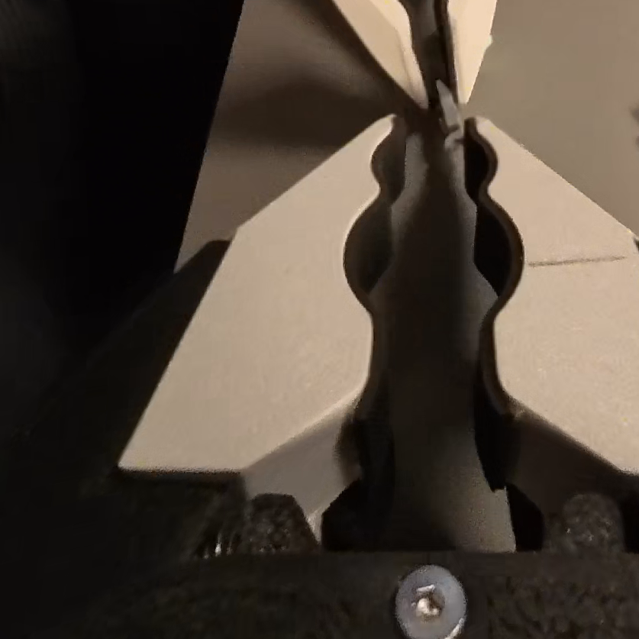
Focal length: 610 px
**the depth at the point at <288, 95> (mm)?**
It's 174 mm away.

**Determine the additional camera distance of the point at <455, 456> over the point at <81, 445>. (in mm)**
Depth difference is 66 mm.

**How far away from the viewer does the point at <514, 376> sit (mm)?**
Its depth is about 74 mm.

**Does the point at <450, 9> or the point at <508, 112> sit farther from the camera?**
The point at <508, 112>, it's more distant.

